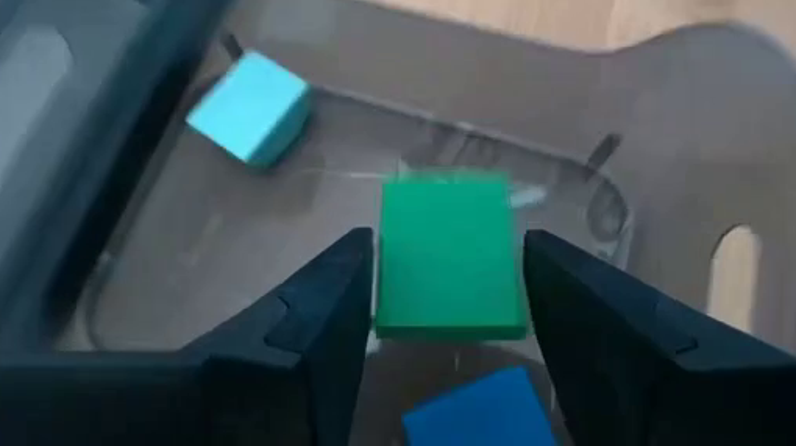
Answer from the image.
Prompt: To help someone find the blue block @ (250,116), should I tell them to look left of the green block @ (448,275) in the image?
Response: yes

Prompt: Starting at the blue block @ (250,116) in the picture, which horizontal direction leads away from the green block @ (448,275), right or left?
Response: left

